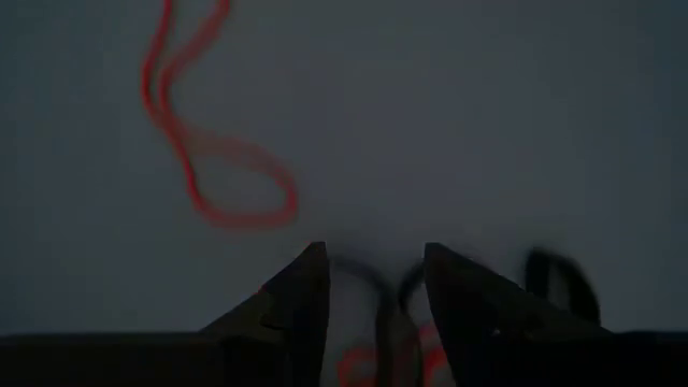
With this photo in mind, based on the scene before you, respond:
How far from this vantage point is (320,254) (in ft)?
0.31

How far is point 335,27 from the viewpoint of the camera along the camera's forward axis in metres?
0.17

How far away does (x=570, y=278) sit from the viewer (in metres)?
0.19

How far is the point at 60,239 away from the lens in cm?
16.2

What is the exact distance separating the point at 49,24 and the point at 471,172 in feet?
0.69

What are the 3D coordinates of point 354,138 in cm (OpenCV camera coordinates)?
(0.4, -2.9, 17.6)

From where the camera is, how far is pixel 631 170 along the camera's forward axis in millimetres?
198

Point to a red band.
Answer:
[215,161]

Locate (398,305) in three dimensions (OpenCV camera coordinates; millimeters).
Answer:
(28, 58, 186)

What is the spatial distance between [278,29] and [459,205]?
128 mm

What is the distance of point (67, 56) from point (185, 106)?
55 millimetres

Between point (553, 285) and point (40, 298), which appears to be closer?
point (40, 298)

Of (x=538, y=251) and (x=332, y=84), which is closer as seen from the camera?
(x=332, y=84)

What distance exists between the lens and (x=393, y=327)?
0.19 meters

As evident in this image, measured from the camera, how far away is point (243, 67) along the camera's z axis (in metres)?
0.17

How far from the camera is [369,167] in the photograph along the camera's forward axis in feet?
0.58

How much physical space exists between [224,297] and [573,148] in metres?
0.20
